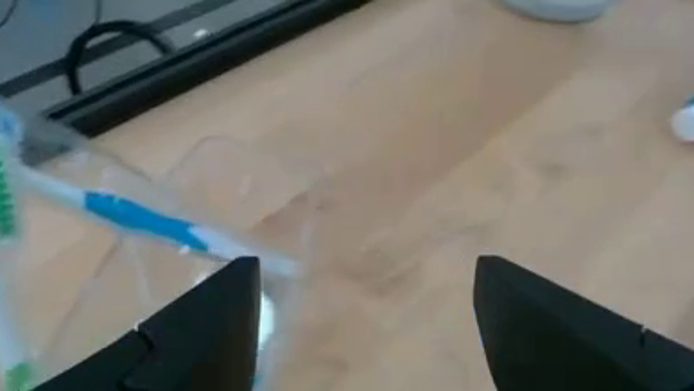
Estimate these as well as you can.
dist the surface at (x=465, y=36) to the surface at (x=312, y=336): 27.5 cm
the surface at (x=151, y=259) camera distance: 29.3 cm
the surface at (x=237, y=8) camera depth: 185.9 cm
distance between the surface at (x=208, y=90) and the surface at (x=363, y=54): 11.6 cm
nearer of the surface at (x=208, y=90) and the surface at (x=465, y=36): the surface at (x=208, y=90)
depth separation the surface at (x=312, y=336) to the surface at (x=135, y=94): 6.7 cm
range to the surface at (x=363, y=54): 42.1 cm
